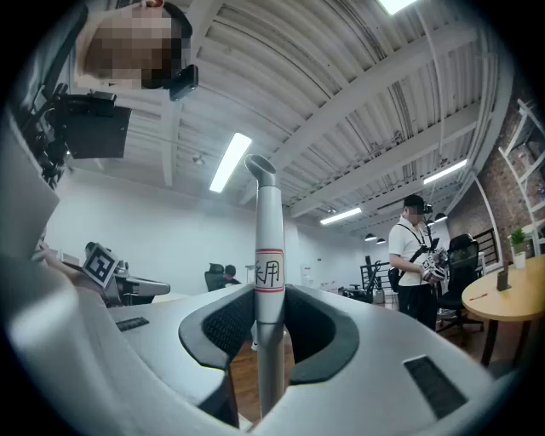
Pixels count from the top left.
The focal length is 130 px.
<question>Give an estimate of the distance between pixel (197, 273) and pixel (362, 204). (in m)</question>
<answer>5.455 m</answer>
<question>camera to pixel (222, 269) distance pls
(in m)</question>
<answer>2.357 m</answer>
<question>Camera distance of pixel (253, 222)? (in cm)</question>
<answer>361.6 cm</answer>
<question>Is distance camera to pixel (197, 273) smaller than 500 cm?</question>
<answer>Yes</answer>
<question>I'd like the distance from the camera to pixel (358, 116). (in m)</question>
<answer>1.480 m</answer>
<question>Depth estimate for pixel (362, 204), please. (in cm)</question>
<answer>412.4 cm</answer>
